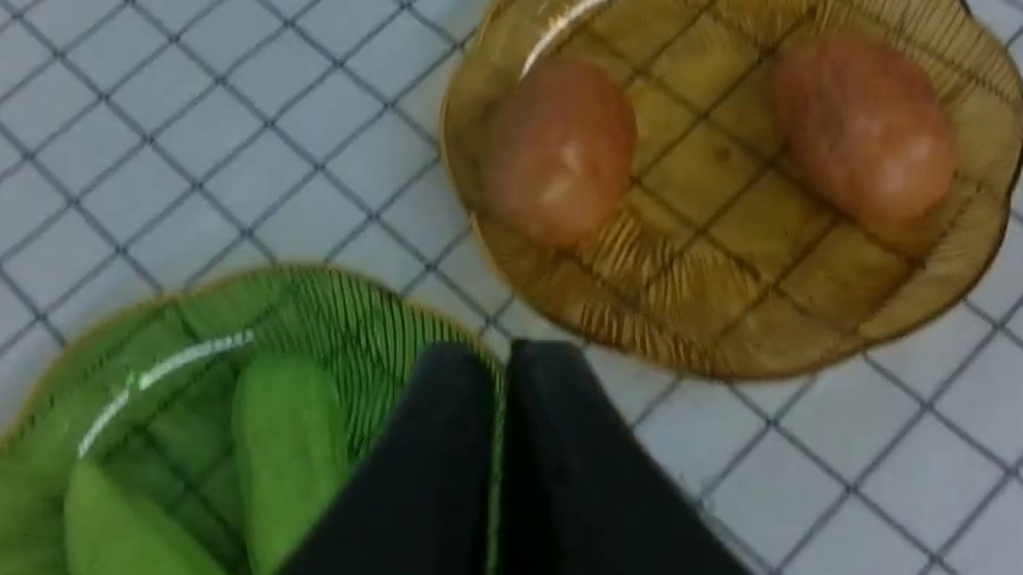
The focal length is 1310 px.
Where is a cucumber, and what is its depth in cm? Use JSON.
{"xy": [145, 572], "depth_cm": 50.3}
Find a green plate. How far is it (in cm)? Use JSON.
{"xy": [132, 395], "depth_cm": 56.1}
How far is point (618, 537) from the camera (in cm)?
8.2
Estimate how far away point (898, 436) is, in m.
0.534
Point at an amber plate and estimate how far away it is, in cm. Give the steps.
Pixel: (732, 282)
Edge pixels: (462, 63), (1007, 208)
Apparent size = √((1007 − 462)² + (208 − 63)²) = 564 px
True size ≈ 24.8 cm
Distance from the camera = focal length × true size / apparent size = 1310 × 24.8 / 564 = 57.6 cm
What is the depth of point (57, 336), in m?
0.615
